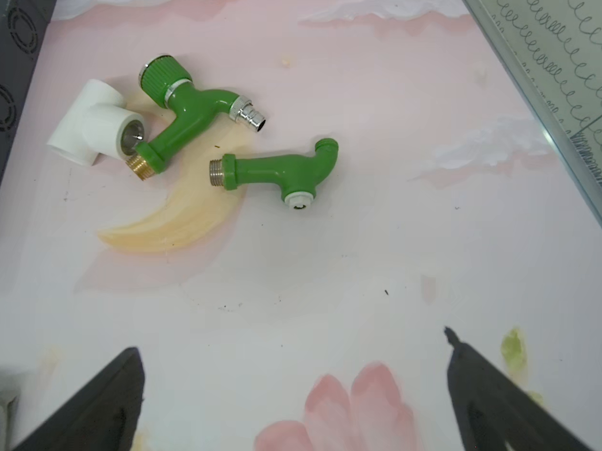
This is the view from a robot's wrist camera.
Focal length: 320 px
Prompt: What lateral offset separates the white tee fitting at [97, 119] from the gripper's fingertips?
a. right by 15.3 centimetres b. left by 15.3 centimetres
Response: b

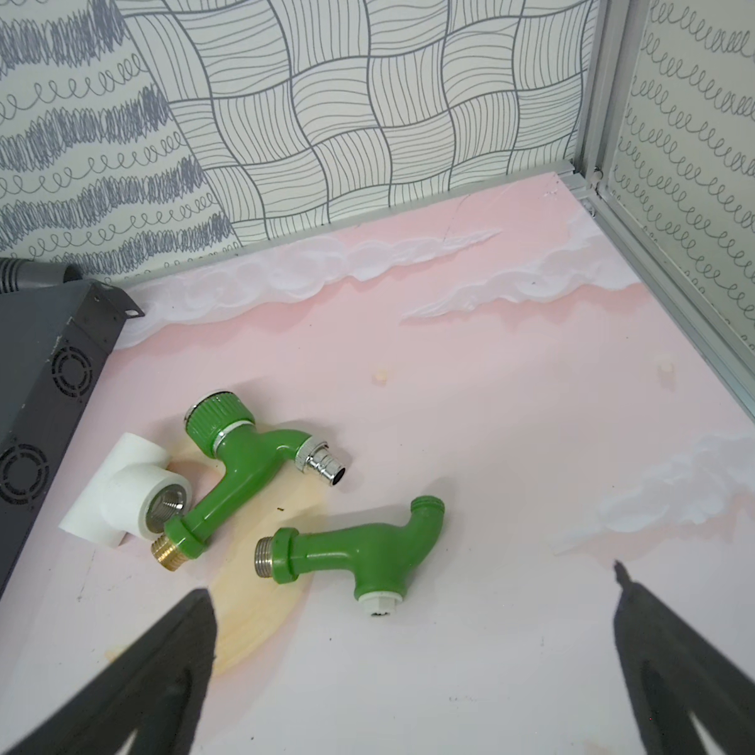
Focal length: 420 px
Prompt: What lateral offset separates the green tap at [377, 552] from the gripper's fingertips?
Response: left by 2.0 centimetres

